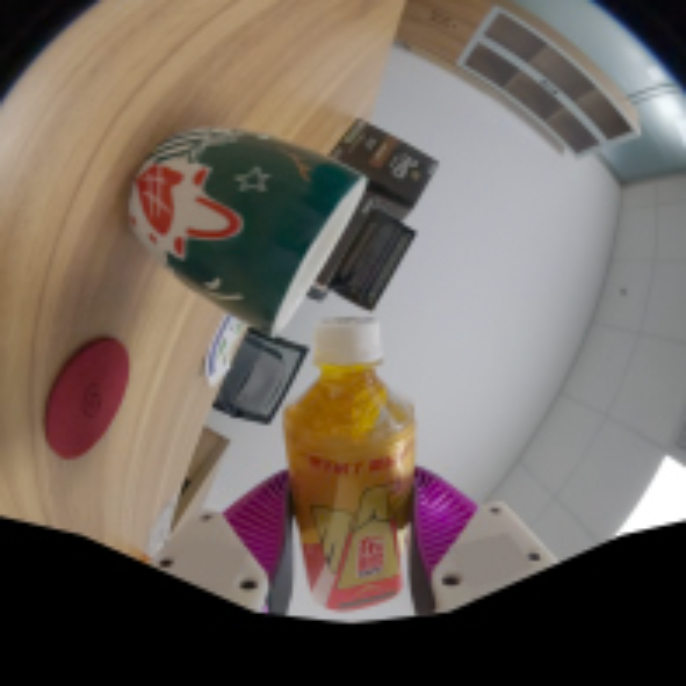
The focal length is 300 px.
* **depth at the spot at pixel (534,332):** 5.4 ft
* **depth reading for the spot at pixel (478,287):** 5.3 ft
* **the spot at pixel (367,196) depth estimate:** 1.3 ft
* **the spot at pixel (517,370) distance from viewpoint:** 5.6 ft
* **farthest of the spot at pixel (402,172) and the spot at pixel (450,252):** The spot at pixel (450,252)
* **the spot at pixel (130,363) depth (from camera):** 0.6 ft
* **the spot at pixel (534,332) / the spot at pixel (478,287) distance:** 1.7 ft
